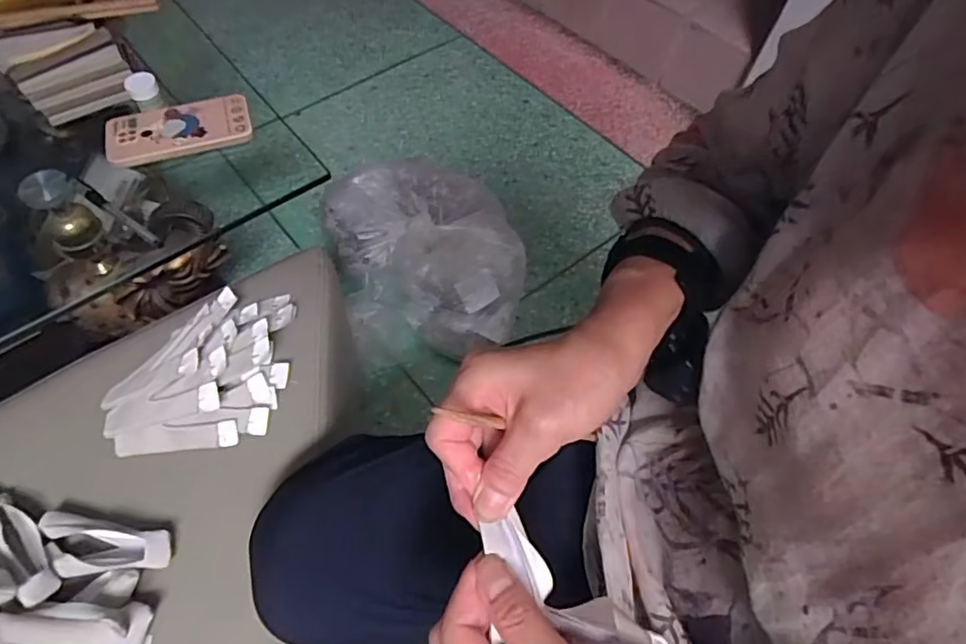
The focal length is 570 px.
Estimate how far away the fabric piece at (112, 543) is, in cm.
43.9
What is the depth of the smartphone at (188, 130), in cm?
65.5
